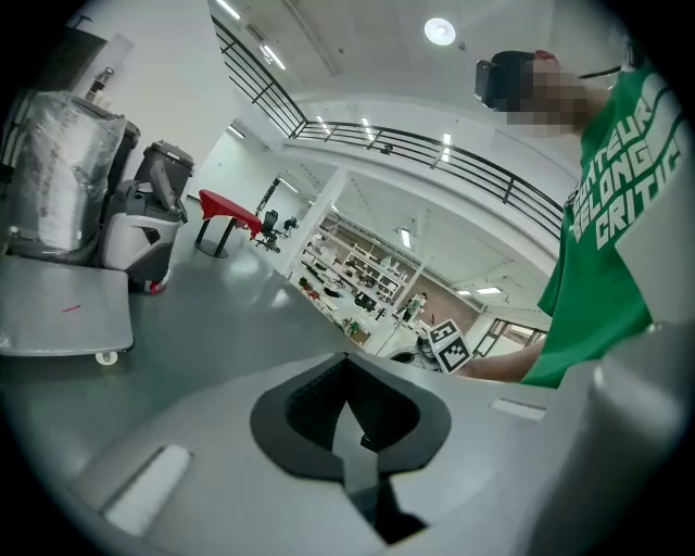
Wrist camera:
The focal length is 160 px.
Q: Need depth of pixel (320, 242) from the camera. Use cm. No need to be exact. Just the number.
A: 325
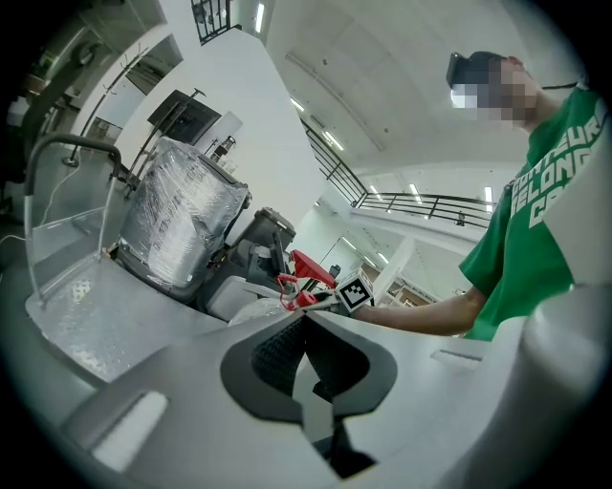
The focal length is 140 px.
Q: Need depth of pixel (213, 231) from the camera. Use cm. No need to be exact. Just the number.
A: 88
